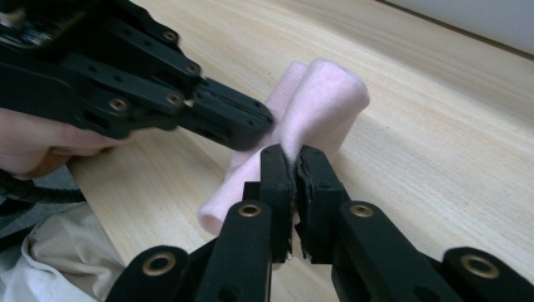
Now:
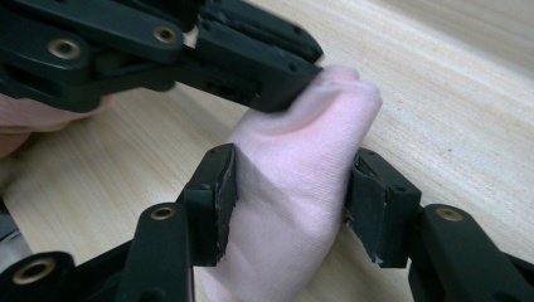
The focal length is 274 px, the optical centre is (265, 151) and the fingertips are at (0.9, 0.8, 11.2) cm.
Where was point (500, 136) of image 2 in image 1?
[420, 118]
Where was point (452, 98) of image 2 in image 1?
[391, 95]
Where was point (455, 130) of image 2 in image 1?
[391, 115]
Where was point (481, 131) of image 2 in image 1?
[407, 115]
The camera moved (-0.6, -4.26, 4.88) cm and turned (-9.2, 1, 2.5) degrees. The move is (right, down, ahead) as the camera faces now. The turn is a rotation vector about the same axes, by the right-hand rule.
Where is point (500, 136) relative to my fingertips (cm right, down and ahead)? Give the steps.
Match in image 1: (420, 118)
Lens distortion: small
Corrected for the turn = (420, 118) rotated by (9.2, -1, -2.5) degrees = (416, 66)
Disparity in x = 416 − 500 = -84 px
Pixels from centre = 416 − 265 = 151 px
Depth = (focal length × move right − pixels from centre × move ahead) ÷ disparity = (274 × (-0.6) − 151 × 4.88) ÷ (-84) = (-164.4 − 736.88) ÷ (-84) = -901.28 ÷ (-84) = 10.7 cm
Right of the camera = (x − centre x) × depth ÷ focal length = (500 − 265) × 10.7 ÷ 274 = 9.2 cm
Down from the camera = (y − centre y) × depth ÷ focal length = (136 − 151) × 10.7 ÷ 274 = -0.6 cm
Offset = (right, down, depth) − fingertips = (9.2, -0.6, 10.7) − (0.9, 0.8, 11.2) = (8.3, -1.4, -0.5) cm
Between the fingers? no
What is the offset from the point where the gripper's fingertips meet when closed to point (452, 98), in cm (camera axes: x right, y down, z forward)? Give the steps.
Match in image 1: (391, 95)
Lens distortion: small
Corrected for the turn = (391, 95) rotated by (9.2, -1, -2.5) degrees = (388, 42)
Disparity in x = 388 − 452 = -64 px
Pixels from centre = 388 − 265 = 123 px
Depth = (focal length × move right − pixels from centre × move ahead) ÷ disparity = (274 × (-0.6) − 123 × 4.88) ÷ (-64) = (-164.4 − 600.24) ÷ (-64) = -764.64 ÷ (-64) = 11.9 cm
Right of the camera = (x − centre x) × depth ÷ focal length = (452 − 265) × 11.9 ÷ 274 = 8.1 cm
Down from the camera = (y − centre y) × depth ÷ focal length = (98 − 151) × 11.9 ÷ 274 = -2.3 cm
Offset = (right, down, depth) − fingertips = (8.1, -2.3, 11.9) − (0.9, 0.8, 11.2) = (7.2, -3.1, 0.7) cm
Between the fingers? no
